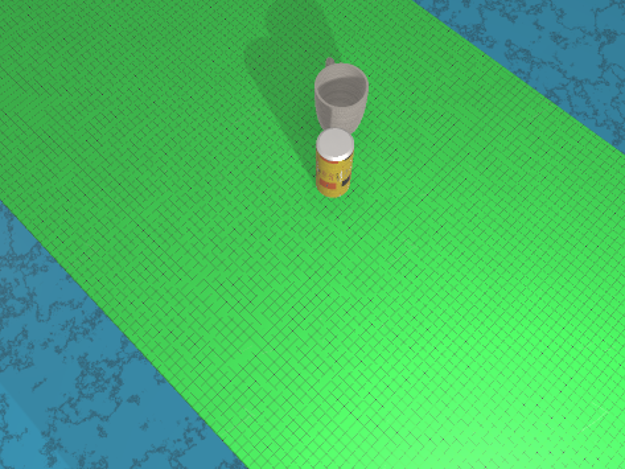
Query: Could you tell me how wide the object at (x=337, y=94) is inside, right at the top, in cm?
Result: Roughly 7 cm
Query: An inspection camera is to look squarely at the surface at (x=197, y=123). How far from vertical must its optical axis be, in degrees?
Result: Roughly 0 deg
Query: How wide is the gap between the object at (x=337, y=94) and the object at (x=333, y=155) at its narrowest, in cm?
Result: Roughly 5 cm
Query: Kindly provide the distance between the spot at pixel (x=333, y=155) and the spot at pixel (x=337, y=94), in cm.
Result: Roughly 20 cm
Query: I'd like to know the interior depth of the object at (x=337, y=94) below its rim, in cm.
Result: Roughly 10 cm
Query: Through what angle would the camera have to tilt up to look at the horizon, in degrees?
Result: Roughly 69 deg
